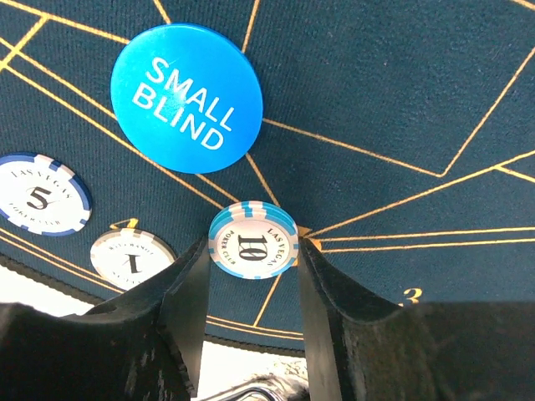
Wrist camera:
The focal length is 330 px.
In the pointing direction, the distance still to close between the jaws and the chip at pixel (45, 200) is 6 millimeters.
Horizontally, the round blue small-blind disc is offset from the gripper to the left.
Aligning the TCP with the chip at pixel (45, 200) requires a shift to the left.
